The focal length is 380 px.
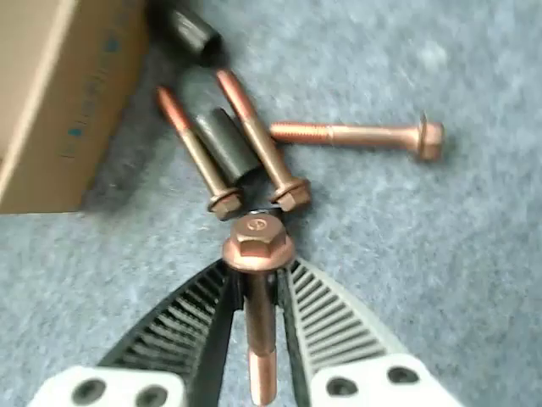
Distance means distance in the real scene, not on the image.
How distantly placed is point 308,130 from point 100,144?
4.36 inches

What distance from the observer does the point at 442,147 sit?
167mm

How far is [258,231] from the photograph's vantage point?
118mm

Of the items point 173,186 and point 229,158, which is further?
point 173,186

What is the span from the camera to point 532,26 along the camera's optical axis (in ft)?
0.512

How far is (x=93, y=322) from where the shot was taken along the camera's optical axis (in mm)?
216

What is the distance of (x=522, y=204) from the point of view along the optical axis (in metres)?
0.161

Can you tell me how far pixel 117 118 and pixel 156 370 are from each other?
0.517 feet

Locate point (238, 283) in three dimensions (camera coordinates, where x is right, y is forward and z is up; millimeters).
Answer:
(-10, 119, -25)

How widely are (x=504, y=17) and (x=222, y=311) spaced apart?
0.163 meters

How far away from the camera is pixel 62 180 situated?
0.192 m

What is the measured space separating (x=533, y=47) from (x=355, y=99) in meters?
0.074

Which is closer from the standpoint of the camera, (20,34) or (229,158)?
(229,158)

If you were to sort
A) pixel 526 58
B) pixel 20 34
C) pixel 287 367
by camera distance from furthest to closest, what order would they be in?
pixel 20 34 > pixel 287 367 > pixel 526 58

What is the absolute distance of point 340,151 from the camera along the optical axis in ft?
0.585

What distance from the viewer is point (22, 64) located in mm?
218

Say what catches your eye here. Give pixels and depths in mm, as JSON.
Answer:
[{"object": "copper-coloured hex-head metal bolt", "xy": [258, 244], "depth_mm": 115}]

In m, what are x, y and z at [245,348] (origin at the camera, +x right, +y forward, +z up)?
(-0.013, 0.193, -0.073)
